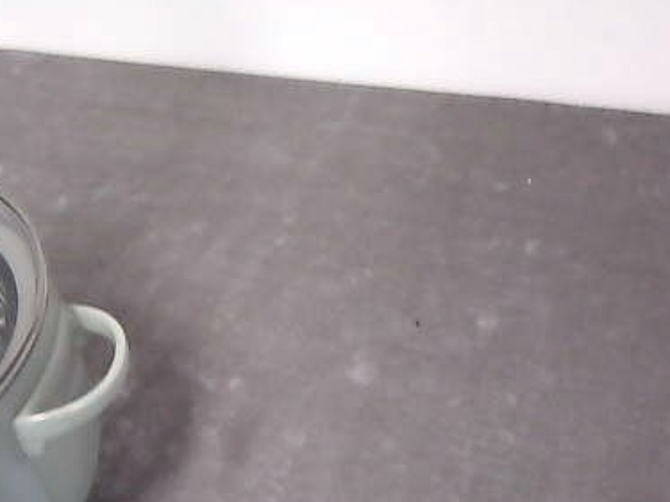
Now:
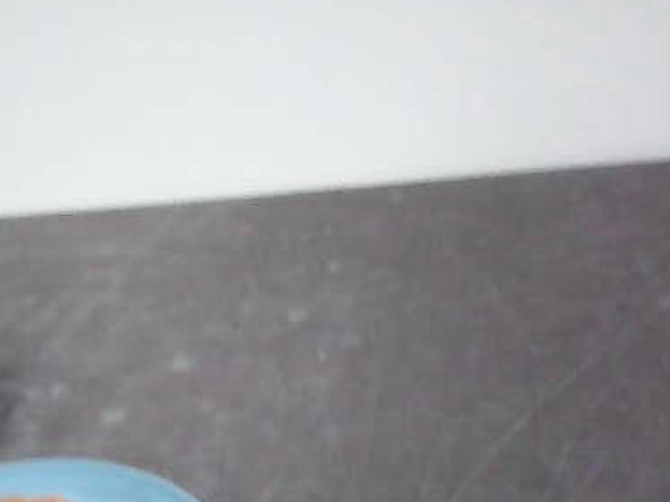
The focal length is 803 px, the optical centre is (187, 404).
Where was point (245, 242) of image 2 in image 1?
[432, 178]
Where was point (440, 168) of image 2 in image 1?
[668, 96]
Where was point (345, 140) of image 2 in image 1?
[567, 46]
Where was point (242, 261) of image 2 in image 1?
[428, 214]
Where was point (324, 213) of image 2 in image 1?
[524, 145]
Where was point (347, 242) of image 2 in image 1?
[549, 205]
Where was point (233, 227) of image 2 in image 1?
[418, 147]
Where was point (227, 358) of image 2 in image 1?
[411, 376]
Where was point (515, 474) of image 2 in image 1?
out of view
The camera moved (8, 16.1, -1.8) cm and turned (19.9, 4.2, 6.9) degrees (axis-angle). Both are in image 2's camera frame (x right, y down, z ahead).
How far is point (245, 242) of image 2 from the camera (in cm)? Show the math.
Same point in image 1: (432, 178)
Lens distortion: small
With the camera's turn undone = (432, 178) rotated by (-19.9, -4.2, -6.9) degrees = (349, 441)
Disparity in y = 441 - 242 = 199 px
Pixels from centre = 441 - 404 = 37 px
Depth = (focal length * move down - pixels from centre * move ahead) / disparity = (803 * 16.1 - 37 * (-1.8)) / 199 = (12928.3 - (-66.6)) / 199 = 12994.9 / 199 = 65.3 cm
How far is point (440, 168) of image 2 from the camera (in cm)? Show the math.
Same point in image 1: (668, 96)
Lens distortion: small
With the camera's turn undone = (668, 96) rotated by (-19.9, -4.2, -6.9) degrees = (539, 349)
Disparity in y = 349 - 168 = 181 px
Pixels from centre = 349 - 404 = -55 px
Depth = (focal length * move down - pixels from centre * move ahead) / disparity = (803 * 16.1 - (-55) * (-1.8)) / 181 = (12928.3 - 99) / 181 = 12829.3 / 181 = 70.9 cm
